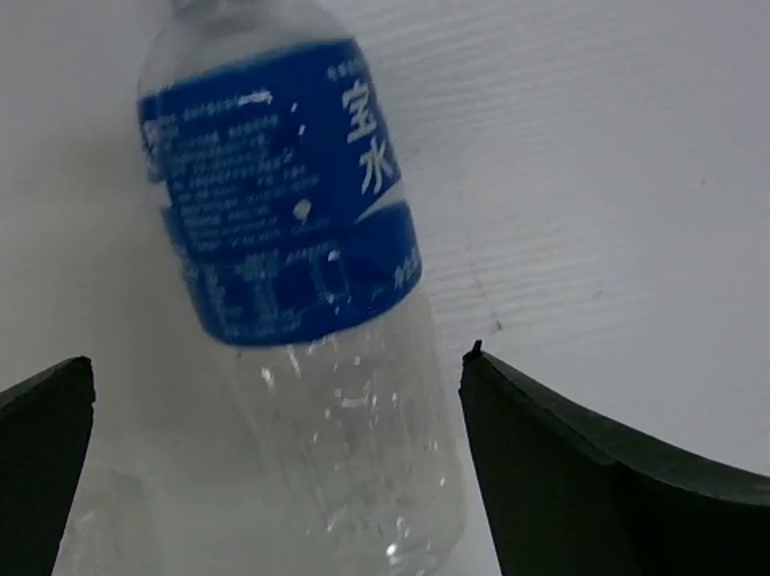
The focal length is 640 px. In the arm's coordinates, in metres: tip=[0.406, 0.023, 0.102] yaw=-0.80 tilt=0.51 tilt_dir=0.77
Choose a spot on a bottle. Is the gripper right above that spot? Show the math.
Bottle: pixel (272, 168)
Spot straight below the gripper: (278, 341)
Error right in the picture: about -0.001 m
Error up in the picture: about 0.045 m
Picture right, in the arm's axes = (cos(yaw), sin(yaw)) = (cos(-0.80), sin(-0.80)) = (0.697, -0.717)
Picture up, in the arm's axes = (-sin(yaw), cos(yaw)) = (0.717, 0.697)
Move = error right * picture right + error up * picture up = -0.001 * (0.697, -0.717) + 0.045 * (0.717, 0.697) = (0.032, 0.032) m
Target = tip + move = (0.406, 0.023) + (0.032, 0.032) = (0.438, 0.055) m
Distance to move = sqrt(0.032^2 + 0.032^2) = 0.045 m
Lined up (within 0.02 m)? 0.045 >= 0.02, so no
